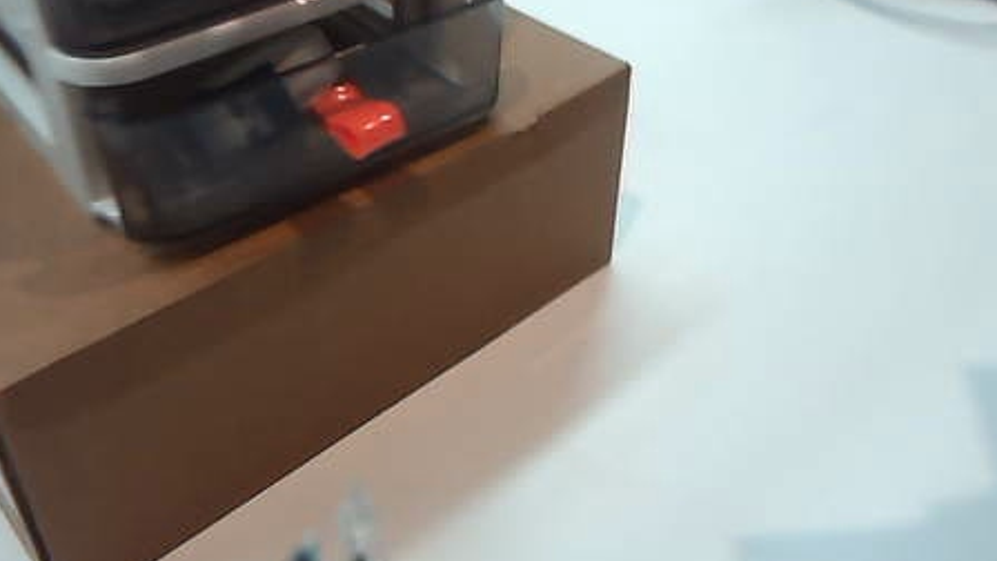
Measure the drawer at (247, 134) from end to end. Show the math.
True size: about 12.2 cm
Opposite edges: (110, 178), (497, 57)
Apparent size = sqrt((497 - 110)^2 + (178 - 57)^2) = 405 px
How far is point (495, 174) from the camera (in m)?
0.335
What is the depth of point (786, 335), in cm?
37.5
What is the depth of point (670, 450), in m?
0.333
